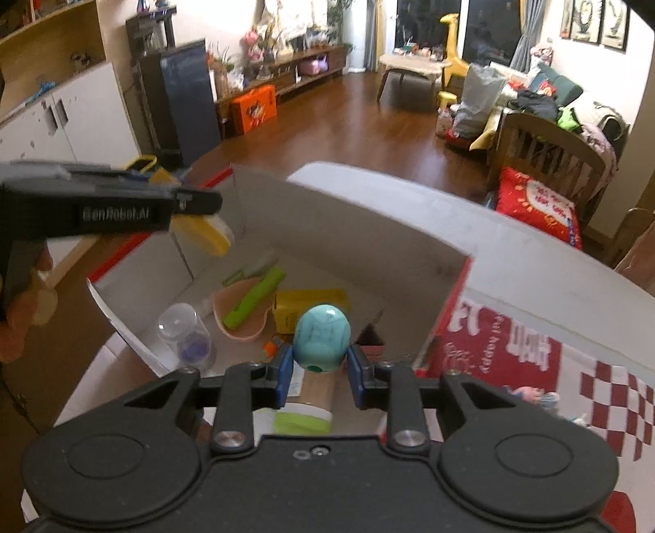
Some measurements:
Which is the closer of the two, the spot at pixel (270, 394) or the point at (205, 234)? spot at pixel (270, 394)
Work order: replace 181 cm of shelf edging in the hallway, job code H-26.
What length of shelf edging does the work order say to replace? The work order says to replace 181 cm of shelf edging.
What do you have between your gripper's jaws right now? You are holding a turquoise egg-shaped object between the two jaws.
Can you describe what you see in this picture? A black gripper holds a turquoise egg-shaped object above an open white box of small items on a white table, with a second gripper at the left and a living area with a wooden floor behind.
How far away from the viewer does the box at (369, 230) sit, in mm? 280
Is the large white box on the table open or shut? Open
